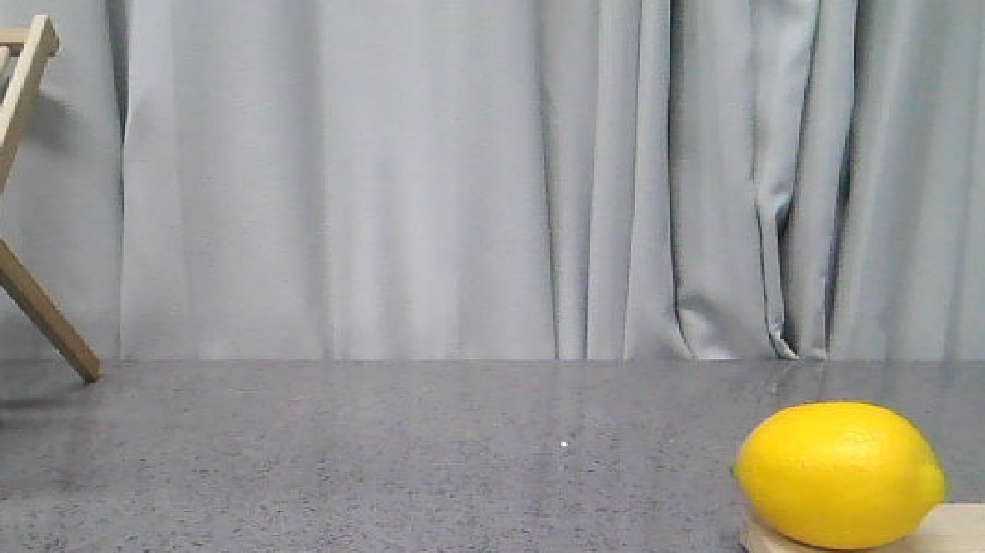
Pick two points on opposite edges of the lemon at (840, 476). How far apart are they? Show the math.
Real size ≈ 6.5 cm
Opposite edges: (840, 402), (840, 548)
Size in the image = 548 − 402 = 146 px
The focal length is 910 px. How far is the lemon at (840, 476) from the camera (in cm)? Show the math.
Depth = focal length × real size ÷ size in the image = 910 × 6.5 ÷ 146 = 40.5 cm
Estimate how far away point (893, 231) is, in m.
0.776
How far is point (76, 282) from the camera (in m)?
0.781
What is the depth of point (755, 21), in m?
0.720
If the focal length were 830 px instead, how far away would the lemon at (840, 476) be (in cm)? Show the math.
Depth = focal length × real size ÷ size in the image = 830 × 6.5 ÷ 146 = 37.0 cm
